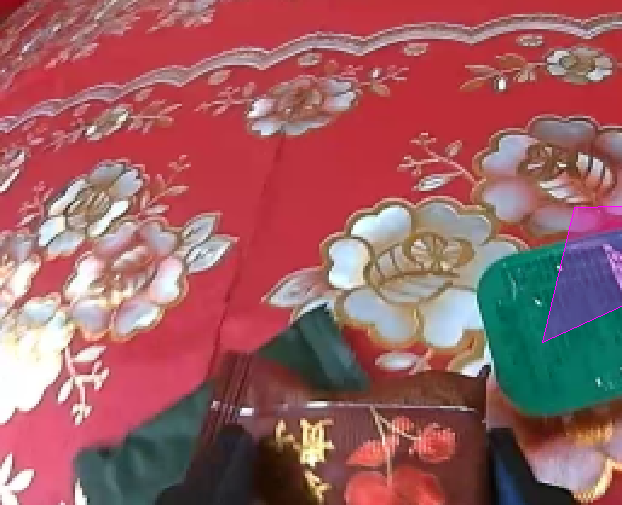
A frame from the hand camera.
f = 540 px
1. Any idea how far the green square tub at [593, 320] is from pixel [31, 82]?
It's about 413 millimeters.
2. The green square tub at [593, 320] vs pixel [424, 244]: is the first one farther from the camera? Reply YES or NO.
NO
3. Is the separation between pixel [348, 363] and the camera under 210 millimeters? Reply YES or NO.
YES
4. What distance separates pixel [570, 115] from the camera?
I'd estimate 175 millimeters.
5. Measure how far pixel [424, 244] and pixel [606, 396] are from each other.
They're about 75 millimeters apart.
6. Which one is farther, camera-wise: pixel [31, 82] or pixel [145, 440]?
Pixel [31, 82] is further away.
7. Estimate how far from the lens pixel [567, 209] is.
153 millimeters or so.
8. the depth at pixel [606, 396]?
The depth is 103 millimeters.
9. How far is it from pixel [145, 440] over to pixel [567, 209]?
It's about 143 millimeters.
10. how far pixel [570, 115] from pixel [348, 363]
They're about 120 millimeters apart.
